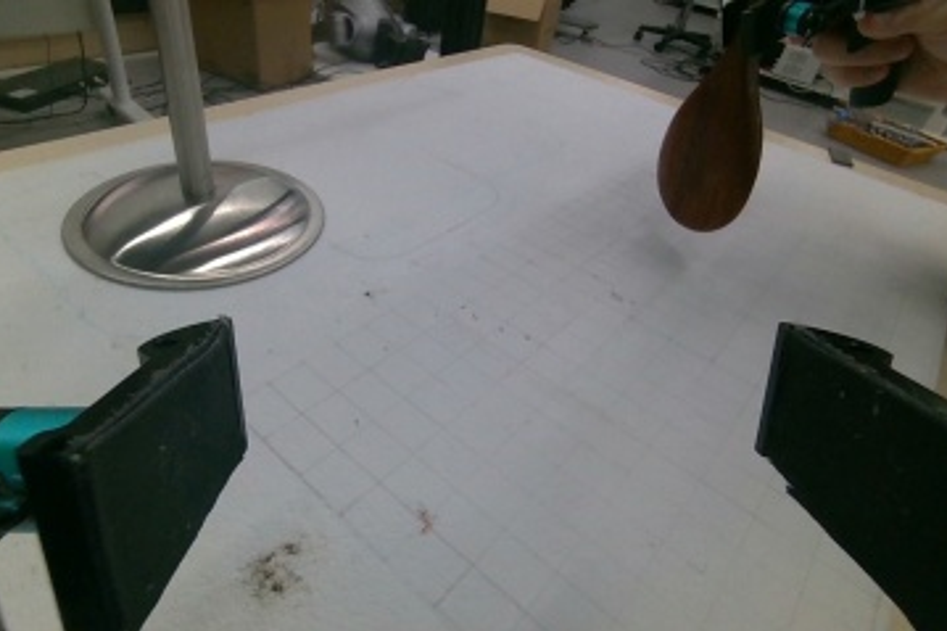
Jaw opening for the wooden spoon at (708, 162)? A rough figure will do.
About 5 centimeters.
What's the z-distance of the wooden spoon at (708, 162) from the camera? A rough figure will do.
It's about 34 centimeters away.
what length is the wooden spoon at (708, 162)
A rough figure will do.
10 centimeters or so.
